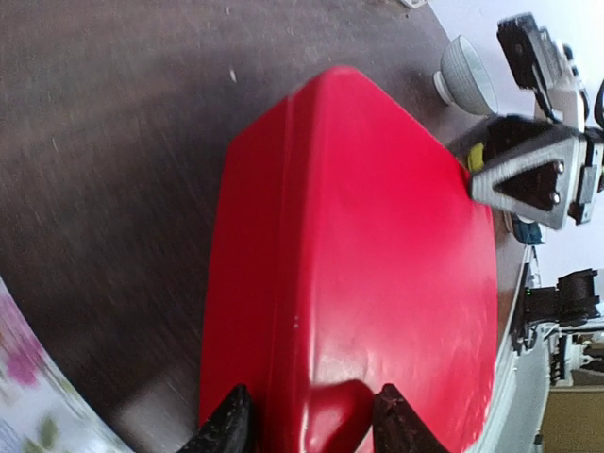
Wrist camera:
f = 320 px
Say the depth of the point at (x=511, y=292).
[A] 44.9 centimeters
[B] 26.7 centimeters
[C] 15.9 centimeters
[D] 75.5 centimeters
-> A
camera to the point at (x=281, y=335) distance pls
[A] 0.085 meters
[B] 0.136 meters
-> A
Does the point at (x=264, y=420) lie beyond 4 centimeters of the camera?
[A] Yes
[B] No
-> A
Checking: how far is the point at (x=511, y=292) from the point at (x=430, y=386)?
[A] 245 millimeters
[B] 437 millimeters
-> B
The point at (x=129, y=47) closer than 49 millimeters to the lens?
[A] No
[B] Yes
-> A
